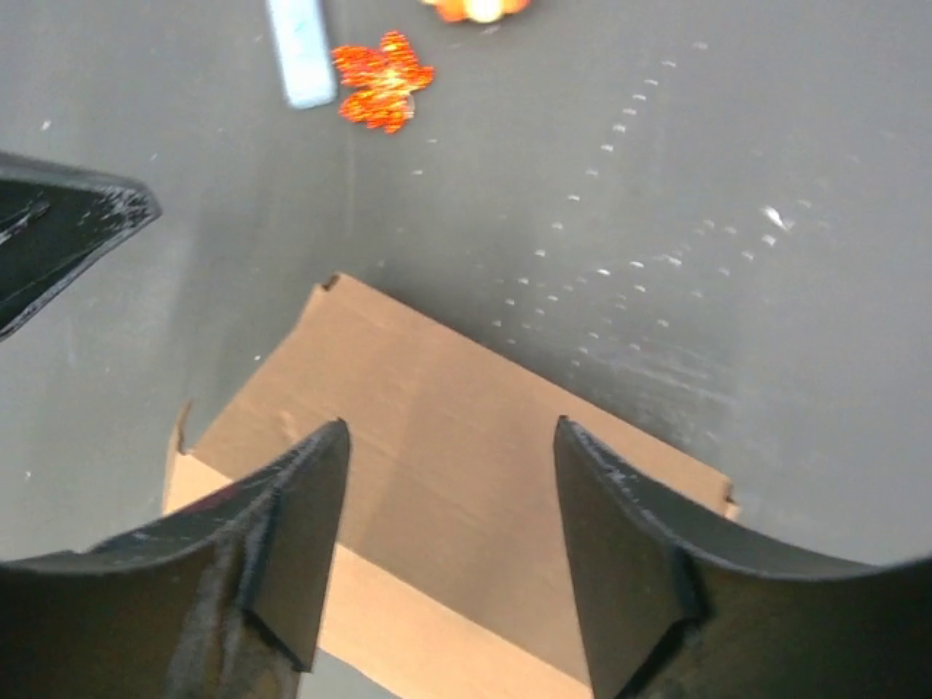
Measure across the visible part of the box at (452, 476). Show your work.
Real span ≈ 12.3 cm
Opposite edges: (353, 664), (512, 363)
Span in pixels = √((512 − 353)² + (664 − 363)²) = 340 px
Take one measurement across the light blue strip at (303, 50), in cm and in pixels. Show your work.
Real span ≈ 2.4 cm
Opposite edges: (279, 56), (327, 46)
Span in pixels = √((327 − 279)² + (56 − 46)²) = 49 px
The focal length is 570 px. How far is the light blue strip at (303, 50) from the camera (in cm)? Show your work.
Depth = focal length × real span ÷ span in pixels = 570 × 2.4 ÷ 49 = 27.9 cm
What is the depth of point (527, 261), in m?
0.272
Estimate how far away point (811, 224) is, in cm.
26.0
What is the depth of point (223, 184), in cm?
28.7
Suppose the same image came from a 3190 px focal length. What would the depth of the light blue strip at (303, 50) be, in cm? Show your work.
Depth = focal length × real span ÷ span in pixels = 3190 × 2.4 ÷ 49 = 156.2 cm
